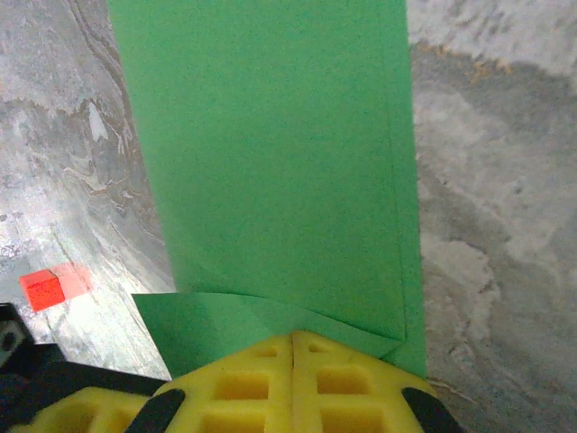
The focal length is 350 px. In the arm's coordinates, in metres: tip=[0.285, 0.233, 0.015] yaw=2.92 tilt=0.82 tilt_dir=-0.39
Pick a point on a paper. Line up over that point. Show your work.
Paper: at (271, 162)
Where the gripper would land: (299, 346)
Offset right in the picture: about -0.005 m
Offset up in the picture: about 0.049 m
Picture right, in the arm's axes = (cos(yaw), sin(yaw)) = (cos(2.92), sin(2.92)) = (-0.976, 0.220)
Picture up, in the arm's axes = (-sin(yaw), cos(yaw)) = (-0.220, -0.976)
Move = offset right * picture right + offset up * picture up = -0.005 * (-0.976, 0.220) + 0.049 * (-0.220, -0.976) = (-0.006, -0.049) m
Goal = tip + move = (0.285, 0.233) + (-0.006, -0.049) = (0.279, 0.184) m
Distance to move = sqrt((-0.006)^2 + (-0.049)^2) = 0.049 m
Lined up before moving (within 0.02 m)? 0.049 >= 0.02, so no
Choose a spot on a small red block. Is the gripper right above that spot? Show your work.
Small red block: at (43, 290)
Where the gripper would land: (299, 346)
Offset right in the picture: about -0.375 m
Offset up in the picture: about -0.125 m, after correcting for the viewing angle (in raw pixels, the point is above the landing spot)
Picture right, in the arm's axes = (cos(yaw), sin(yaw)) = (cos(2.92), sin(2.92)) = (-0.976, 0.220)
Picture up, in the arm's axes = (-sin(yaw), cos(yaw)) = (-0.220, -0.976)
Move = offset right * picture right + offset up * picture up = -0.375 * (-0.976, 0.220) + (-0.125) * (-0.220, -0.976) = (0.394, 0.039) m
Goal = tip + move = (0.285, 0.233) + (0.394, 0.039) = (0.679, 0.272) m
Distance to move = sqrt(0.394^2 + 0.039^2) = 0.396 m
Lined up (within 0.02 m)? 0.396 >= 0.02, so no
